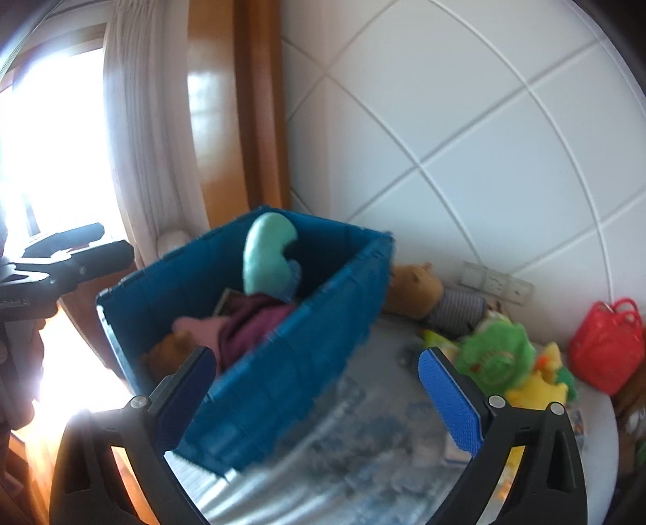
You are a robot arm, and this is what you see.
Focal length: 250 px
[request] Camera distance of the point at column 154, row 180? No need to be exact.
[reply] 1189 mm
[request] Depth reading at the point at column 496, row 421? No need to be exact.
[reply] 54 mm
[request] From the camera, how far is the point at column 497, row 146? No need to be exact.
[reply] 459 mm
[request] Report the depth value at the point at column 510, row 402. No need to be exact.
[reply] 369 mm
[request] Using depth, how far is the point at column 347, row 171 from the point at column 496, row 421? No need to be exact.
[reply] 794 mm
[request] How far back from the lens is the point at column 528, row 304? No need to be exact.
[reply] 587 mm
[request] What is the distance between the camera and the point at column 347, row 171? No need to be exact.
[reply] 748 mm
